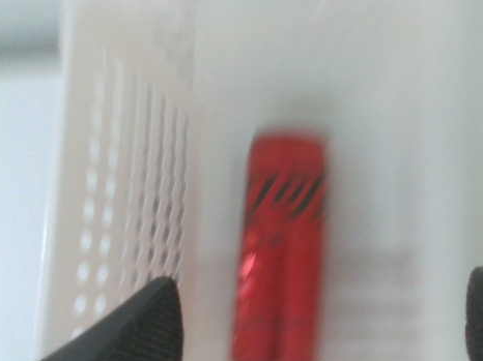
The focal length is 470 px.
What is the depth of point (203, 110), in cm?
32.9
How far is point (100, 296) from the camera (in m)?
0.243
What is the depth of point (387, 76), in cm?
34.5
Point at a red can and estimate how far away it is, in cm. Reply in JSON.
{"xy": [275, 331], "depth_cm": 23.0}
